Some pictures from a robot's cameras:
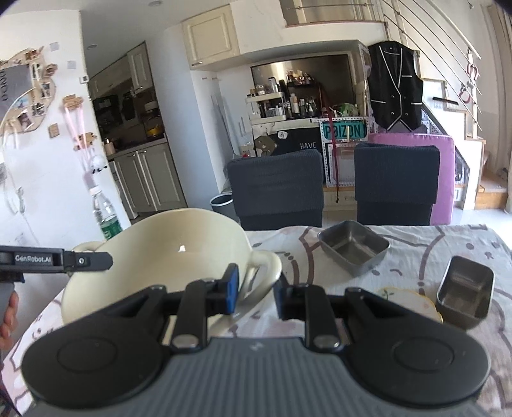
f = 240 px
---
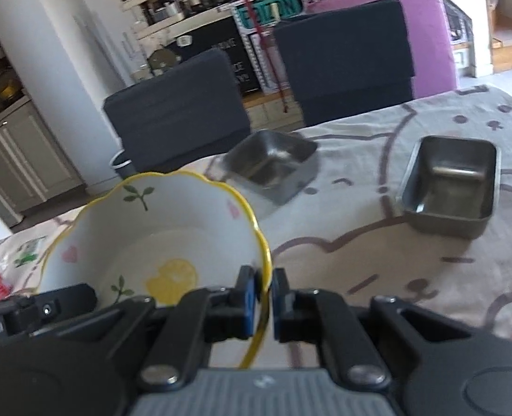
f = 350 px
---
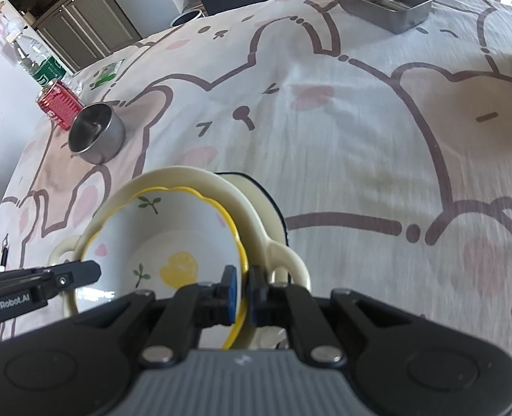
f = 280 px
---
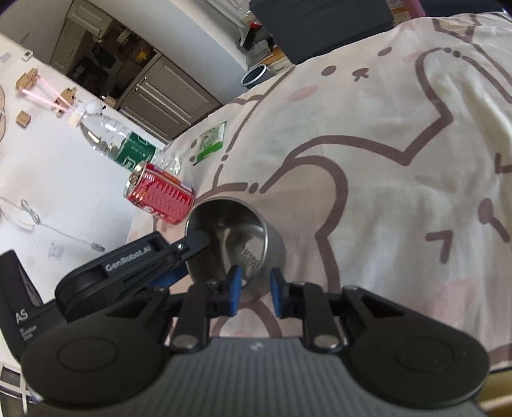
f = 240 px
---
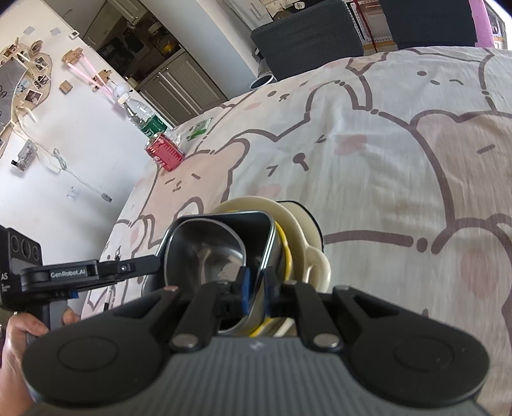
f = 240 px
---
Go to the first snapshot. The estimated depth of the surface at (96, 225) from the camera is 107.7 cm.
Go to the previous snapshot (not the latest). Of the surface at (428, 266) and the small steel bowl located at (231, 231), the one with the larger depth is the small steel bowl located at (231, 231).
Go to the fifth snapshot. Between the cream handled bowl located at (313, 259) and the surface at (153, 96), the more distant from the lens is the surface at (153, 96).
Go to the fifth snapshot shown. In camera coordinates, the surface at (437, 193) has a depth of 20.3 cm.
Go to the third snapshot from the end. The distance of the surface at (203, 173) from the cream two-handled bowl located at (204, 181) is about 0.6 cm.
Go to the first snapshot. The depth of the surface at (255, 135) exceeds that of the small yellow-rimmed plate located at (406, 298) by 178.0 cm.
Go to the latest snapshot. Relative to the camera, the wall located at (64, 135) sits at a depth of 77.9 cm.
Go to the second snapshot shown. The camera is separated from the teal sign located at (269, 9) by 169.8 cm.
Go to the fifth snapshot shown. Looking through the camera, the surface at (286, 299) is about 9.2 cm away.
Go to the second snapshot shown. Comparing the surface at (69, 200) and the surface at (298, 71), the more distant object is the surface at (69, 200).
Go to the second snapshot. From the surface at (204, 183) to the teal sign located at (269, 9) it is 186.4 cm.
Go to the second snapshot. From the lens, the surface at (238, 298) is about 10.1 cm away.
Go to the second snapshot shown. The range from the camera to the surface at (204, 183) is 17.7 cm.
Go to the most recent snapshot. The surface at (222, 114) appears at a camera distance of 59.4 cm.
